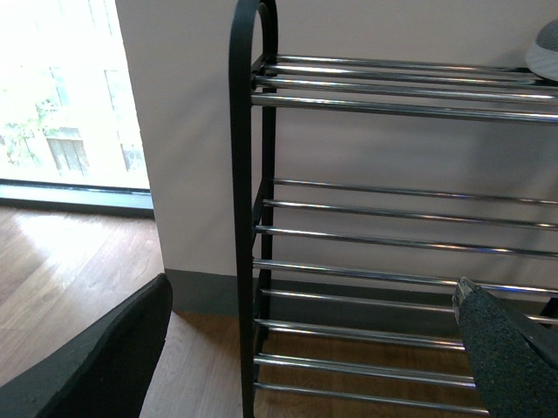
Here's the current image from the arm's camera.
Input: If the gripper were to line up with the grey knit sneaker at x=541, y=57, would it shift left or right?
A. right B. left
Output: A
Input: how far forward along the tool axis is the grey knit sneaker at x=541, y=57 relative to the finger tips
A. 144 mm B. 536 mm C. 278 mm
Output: C
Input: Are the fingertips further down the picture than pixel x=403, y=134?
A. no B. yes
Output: B
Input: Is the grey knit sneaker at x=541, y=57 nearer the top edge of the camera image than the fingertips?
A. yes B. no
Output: A
